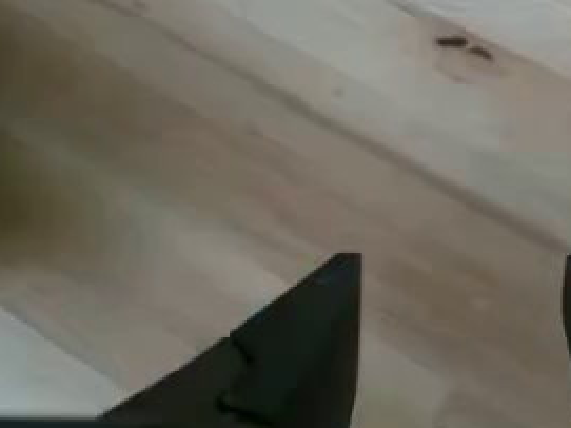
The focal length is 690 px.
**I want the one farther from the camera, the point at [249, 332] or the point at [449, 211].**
The point at [449, 211]

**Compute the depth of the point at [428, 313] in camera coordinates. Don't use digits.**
One hundred thirty-three millimetres

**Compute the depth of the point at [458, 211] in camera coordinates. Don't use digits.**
One hundred twenty-six millimetres

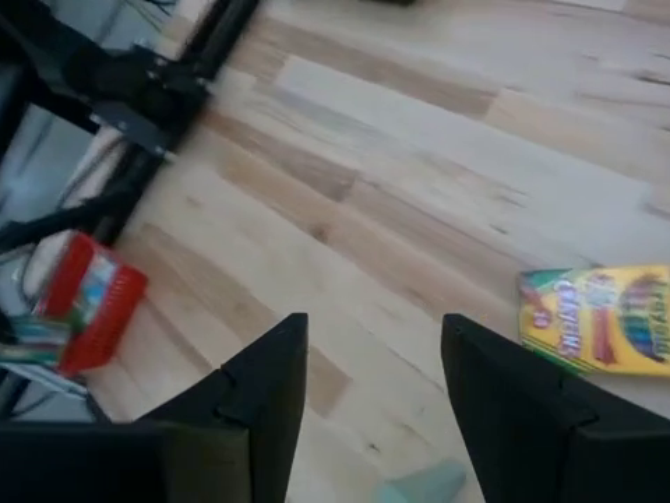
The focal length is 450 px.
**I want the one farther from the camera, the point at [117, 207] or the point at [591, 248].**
The point at [117, 207]

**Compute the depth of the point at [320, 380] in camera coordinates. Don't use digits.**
Four hundred twenty-nine millimetres

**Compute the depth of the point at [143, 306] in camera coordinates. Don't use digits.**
Five hundred seventy-one millimetres

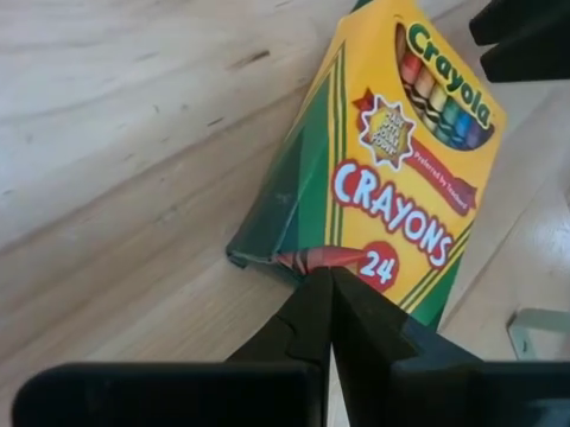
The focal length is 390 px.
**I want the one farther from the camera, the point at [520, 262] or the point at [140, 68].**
The point at [520, 262]

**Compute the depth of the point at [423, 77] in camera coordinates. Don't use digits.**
One hundred sixteen millimetres

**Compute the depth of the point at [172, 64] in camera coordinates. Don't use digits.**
One hundred three millimetres

